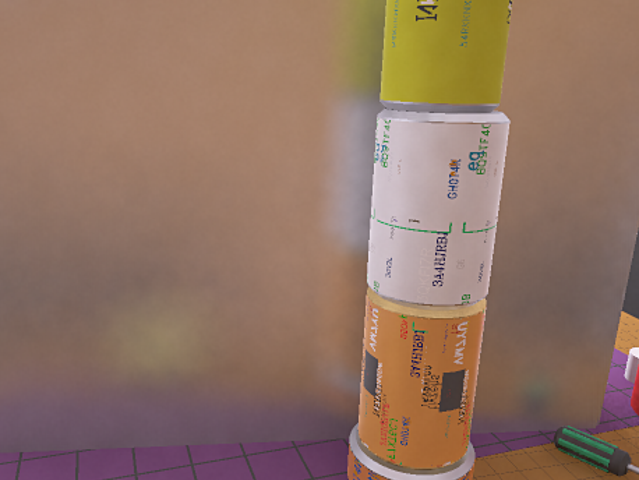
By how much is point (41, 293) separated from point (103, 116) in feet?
0.424

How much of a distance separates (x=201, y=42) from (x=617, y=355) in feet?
1.725

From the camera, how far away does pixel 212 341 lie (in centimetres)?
42.6

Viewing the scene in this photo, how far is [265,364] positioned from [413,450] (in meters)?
0.127

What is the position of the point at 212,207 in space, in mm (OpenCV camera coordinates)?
(-72, -22, 401)

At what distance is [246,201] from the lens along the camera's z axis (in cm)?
40.3

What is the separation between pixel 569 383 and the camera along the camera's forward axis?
0.480m

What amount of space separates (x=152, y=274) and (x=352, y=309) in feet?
0.475

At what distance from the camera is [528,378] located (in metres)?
0.473

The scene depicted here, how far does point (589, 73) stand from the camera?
414mm

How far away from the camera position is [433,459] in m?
0.369

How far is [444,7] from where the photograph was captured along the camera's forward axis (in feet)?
0.986

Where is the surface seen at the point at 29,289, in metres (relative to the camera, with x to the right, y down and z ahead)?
(-0.198, 0.034, 0.397)

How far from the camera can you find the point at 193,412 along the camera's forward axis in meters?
0.439

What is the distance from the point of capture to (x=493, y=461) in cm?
44.6

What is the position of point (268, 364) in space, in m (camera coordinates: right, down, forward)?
(-0.038, 0.093, 0.438)
